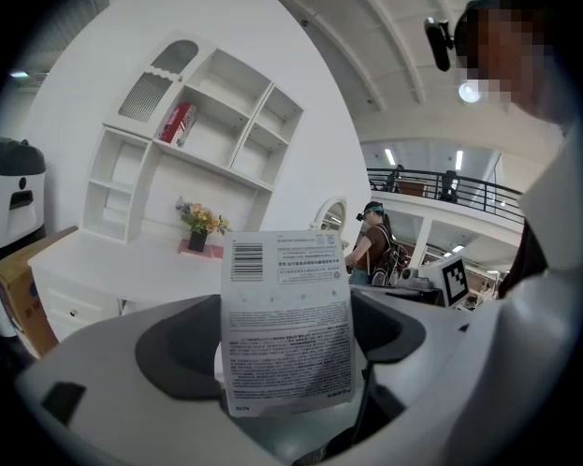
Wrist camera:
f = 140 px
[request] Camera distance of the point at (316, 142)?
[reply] 1.22 metres from the camera.
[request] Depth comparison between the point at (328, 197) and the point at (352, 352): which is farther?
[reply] My answer is the point at (328, 197).
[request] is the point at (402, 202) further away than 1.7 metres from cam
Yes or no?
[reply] yes
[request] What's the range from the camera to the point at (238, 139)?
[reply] I'd estimate 0.67 metres.
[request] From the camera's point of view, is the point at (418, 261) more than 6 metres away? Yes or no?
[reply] no
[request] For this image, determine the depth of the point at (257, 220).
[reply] The point at (257, 220) sits about 0.91 metres away.
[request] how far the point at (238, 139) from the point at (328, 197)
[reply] Around 1.13 metres, point to point.
